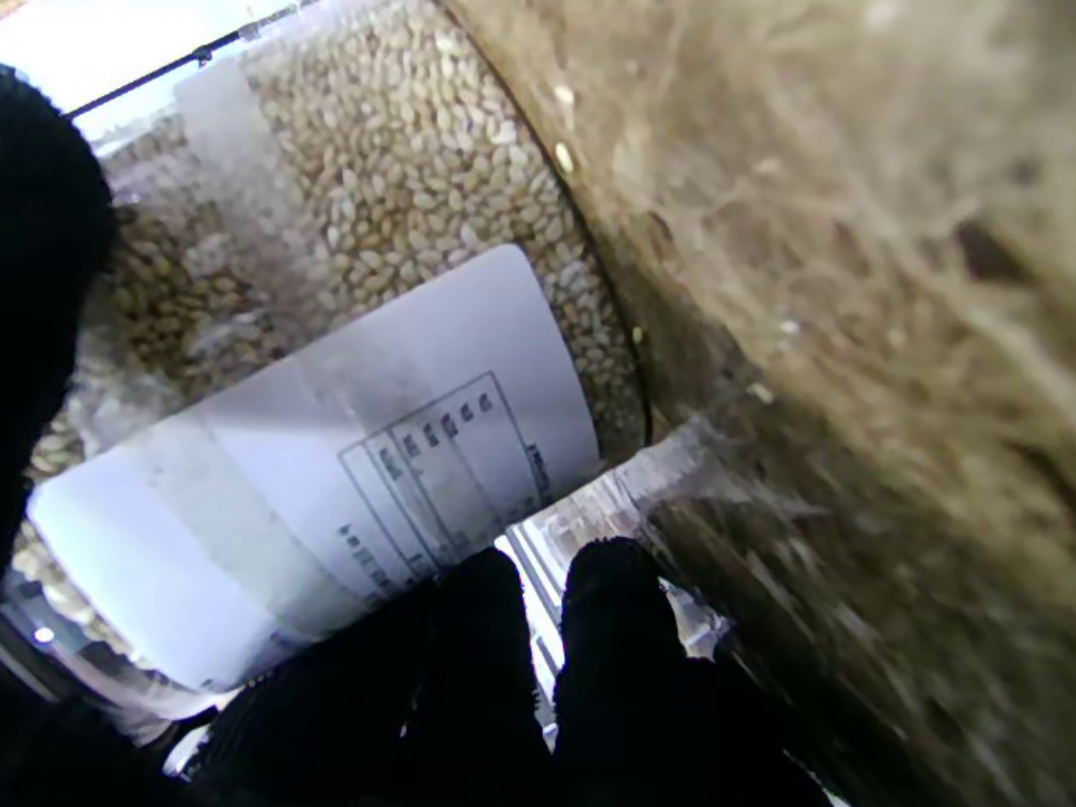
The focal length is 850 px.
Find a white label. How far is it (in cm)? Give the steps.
Pixel: (324, 486)
Edge pixels: (96, 607), (570, 359)
Span in pixels = √((570 - 96)² + (607 - 359)²) = 535 px
True span ≈ 6.0 cm
Distance from the camera = focal length × true span / span in pixels = 850 × 6.0 / 535 = 9.5 cm
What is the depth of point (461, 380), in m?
0.09
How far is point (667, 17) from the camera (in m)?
0.06
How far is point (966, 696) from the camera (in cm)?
6.9
